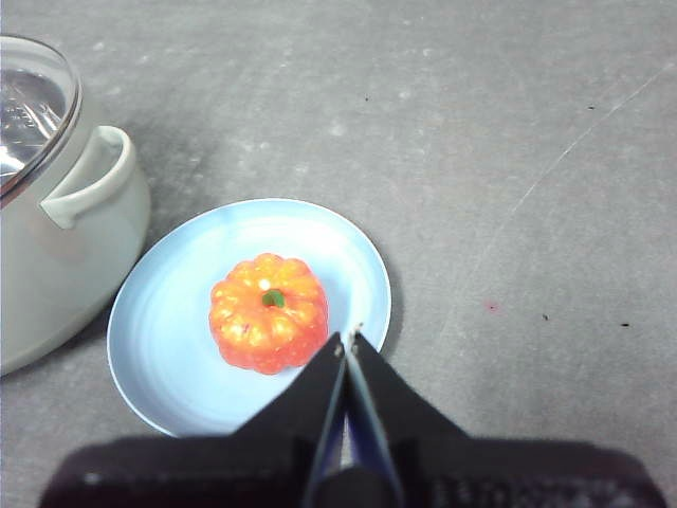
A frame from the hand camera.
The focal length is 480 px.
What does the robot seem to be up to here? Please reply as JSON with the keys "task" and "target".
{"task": "picking up from or placing onto a plate", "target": "small orange pumpkin"}
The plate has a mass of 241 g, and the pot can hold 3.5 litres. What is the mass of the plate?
The plate has a mass of 241 g.
Relative to the camera, is the pumpkin @ (269, 313) farther off than the spot at (468, 265)?
no
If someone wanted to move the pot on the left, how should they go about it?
Hold it by its side handles and keep it level so the glass lid doesn't slide off.
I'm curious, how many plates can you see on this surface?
There is one plate.
